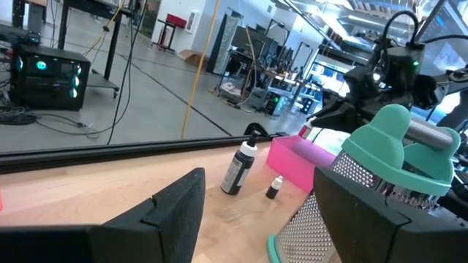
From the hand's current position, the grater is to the right.
